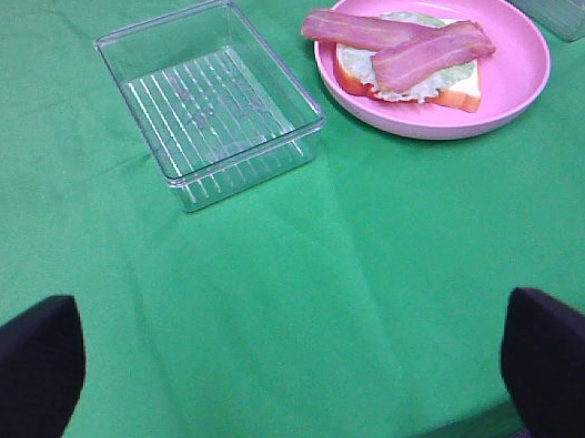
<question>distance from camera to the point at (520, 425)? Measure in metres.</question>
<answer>0.382</answer>
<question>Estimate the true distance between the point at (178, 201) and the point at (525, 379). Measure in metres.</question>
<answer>0.355</answer>
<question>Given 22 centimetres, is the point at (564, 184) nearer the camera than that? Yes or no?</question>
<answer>No</answer>
